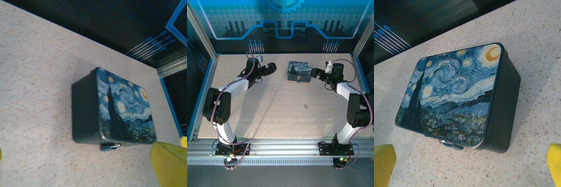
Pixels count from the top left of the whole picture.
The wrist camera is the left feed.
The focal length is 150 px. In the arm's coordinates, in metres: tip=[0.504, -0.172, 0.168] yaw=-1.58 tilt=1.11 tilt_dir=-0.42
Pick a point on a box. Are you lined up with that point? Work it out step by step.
Box: at (111, 109)
Spot straight below the gripper: (3, 161)
Error right in the picture ≈ 0.138 m
Error up in the picture ≈ 0.084 m
Picture right, in the arm's axes = (cos(yaw), sin(yaw)) = (cos(-1.58), sin(-1.58)) = (-0.009, -1.000)
Picture up, in the arm's axes = (-sin(yaw), cos(yaw)) = (1.000, -0.009)
Move = error right × picture right + error up × picture up = 0.138 × (-0.009, -1.000) + 0.084 × (1.000, -0.009) = (0.083, -0.139) m
Target = tip + move = (0.504, -0.172) + (0.083, -0.139) = (0.587, -0.311) m
Distance to move = √(0.083² + (-0.139)²) = 0.162 m
Lined up (within 0.02 m)? 0.162 ≥ 0.02, so no
